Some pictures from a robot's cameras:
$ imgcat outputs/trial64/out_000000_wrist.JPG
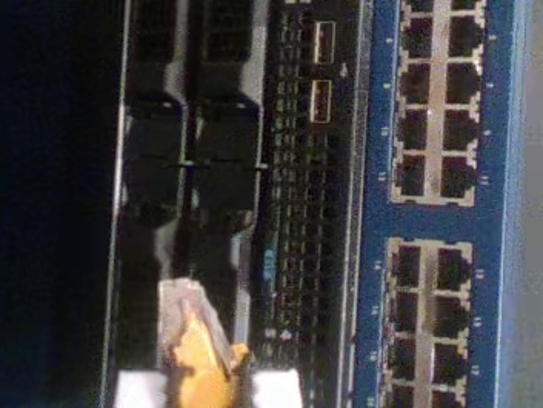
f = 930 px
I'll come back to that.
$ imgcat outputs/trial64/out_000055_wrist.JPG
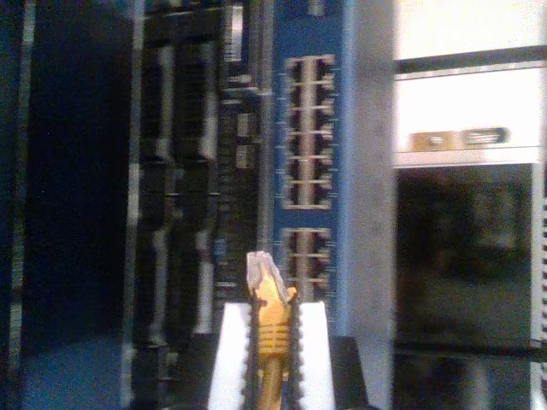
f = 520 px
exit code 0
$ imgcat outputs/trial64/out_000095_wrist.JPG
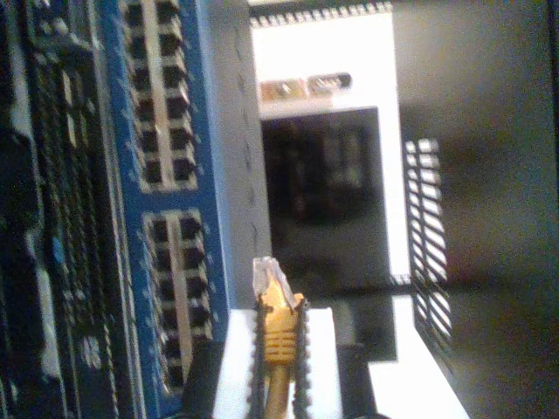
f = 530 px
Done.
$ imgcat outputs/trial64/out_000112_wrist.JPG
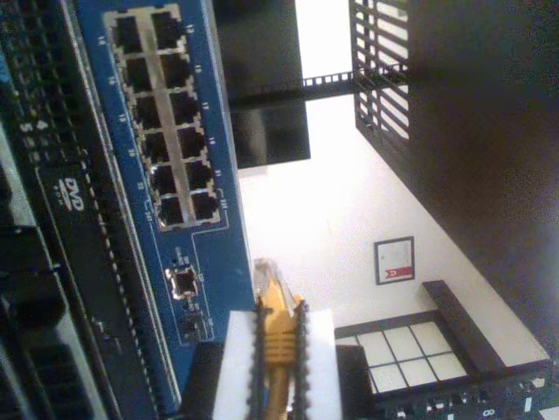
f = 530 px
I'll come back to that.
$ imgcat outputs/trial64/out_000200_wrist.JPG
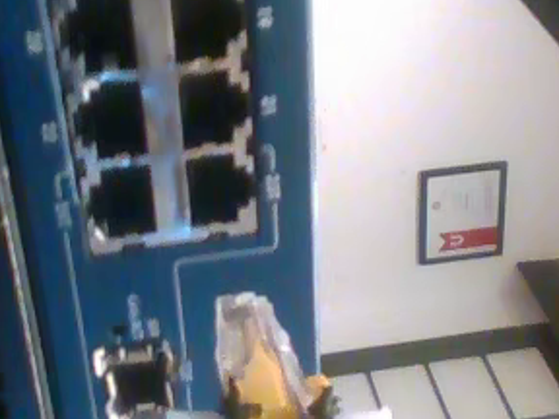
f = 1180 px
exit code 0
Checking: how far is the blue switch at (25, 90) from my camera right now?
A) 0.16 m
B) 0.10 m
A
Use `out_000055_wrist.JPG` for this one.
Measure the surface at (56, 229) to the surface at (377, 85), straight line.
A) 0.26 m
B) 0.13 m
A
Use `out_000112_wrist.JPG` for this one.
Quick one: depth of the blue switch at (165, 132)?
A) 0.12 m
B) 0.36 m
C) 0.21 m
C
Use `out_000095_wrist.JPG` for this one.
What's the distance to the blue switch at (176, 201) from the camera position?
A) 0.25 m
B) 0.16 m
A
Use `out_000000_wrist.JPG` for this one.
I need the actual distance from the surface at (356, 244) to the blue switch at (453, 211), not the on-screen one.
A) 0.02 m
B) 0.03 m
B
